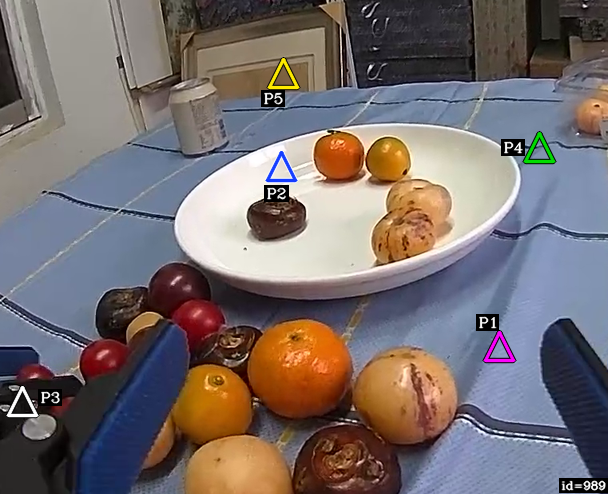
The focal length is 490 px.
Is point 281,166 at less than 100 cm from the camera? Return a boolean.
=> True
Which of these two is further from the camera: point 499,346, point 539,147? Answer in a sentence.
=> Point 539,147 is deeper.
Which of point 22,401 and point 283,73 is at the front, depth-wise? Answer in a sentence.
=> Point 22,401 is closer to the camera.
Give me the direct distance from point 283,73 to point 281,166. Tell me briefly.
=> ~114.2 cm
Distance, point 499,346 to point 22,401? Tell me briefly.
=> approx 23.7 cm
